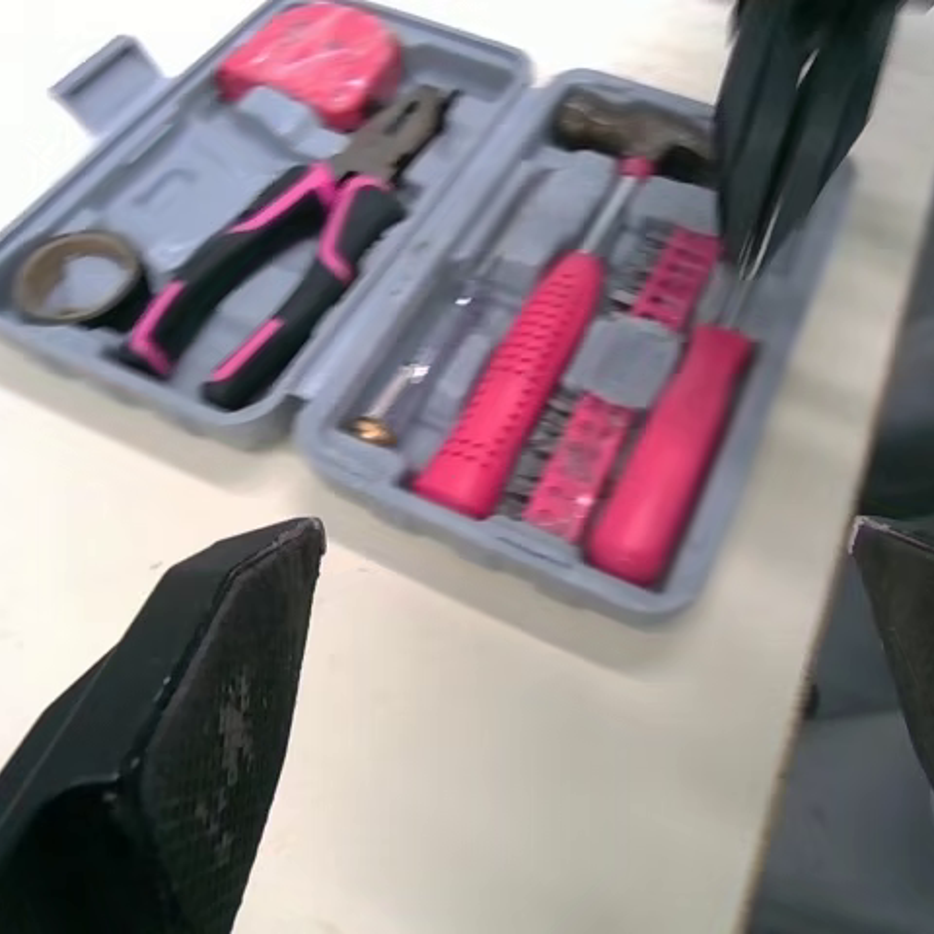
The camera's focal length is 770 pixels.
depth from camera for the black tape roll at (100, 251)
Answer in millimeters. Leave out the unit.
251
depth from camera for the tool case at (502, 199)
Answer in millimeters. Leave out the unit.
262
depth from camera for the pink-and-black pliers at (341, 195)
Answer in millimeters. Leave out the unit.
258
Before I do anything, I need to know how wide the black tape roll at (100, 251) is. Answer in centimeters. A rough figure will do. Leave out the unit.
4
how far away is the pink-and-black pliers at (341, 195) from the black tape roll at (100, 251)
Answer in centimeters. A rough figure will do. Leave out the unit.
8
